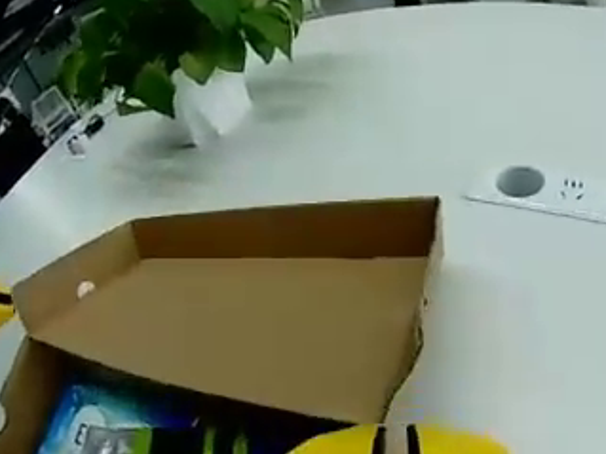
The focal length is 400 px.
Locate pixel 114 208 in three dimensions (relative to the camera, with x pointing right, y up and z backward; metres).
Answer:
(-0.296, 0.032, -0.577)

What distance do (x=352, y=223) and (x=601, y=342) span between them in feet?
0.585

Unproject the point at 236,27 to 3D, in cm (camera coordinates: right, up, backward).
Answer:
(-9.4, 24.7, -45.5)

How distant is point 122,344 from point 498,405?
0.723 ft

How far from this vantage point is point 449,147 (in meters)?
0.359

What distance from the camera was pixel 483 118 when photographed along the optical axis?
1.222 ft

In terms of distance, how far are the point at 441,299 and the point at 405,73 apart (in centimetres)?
37.8

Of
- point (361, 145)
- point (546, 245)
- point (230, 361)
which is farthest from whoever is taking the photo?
point (361, 145)

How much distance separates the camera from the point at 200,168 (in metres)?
0.535

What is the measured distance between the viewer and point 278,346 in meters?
0.187

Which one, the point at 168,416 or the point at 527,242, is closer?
the point at 168,416

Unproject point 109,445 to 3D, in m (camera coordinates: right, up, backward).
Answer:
(-0.136, -0.136, -0.213)

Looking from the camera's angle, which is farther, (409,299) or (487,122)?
(487,122)

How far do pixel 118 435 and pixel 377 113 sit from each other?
417mm

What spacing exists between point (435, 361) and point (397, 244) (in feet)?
0.267

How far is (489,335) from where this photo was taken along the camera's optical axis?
215mm

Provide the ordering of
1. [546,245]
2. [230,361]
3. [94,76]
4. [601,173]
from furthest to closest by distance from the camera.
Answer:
[94,76] > [601,173] > [546,245] > [230,361]

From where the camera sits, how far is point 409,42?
60.3cm

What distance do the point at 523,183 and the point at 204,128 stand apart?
0.446 metres

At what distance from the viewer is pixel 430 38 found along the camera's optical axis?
23.09 inches

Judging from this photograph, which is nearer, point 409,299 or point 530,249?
point 409,299

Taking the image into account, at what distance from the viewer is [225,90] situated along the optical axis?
56.4 centimetres

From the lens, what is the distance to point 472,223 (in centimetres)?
28.2
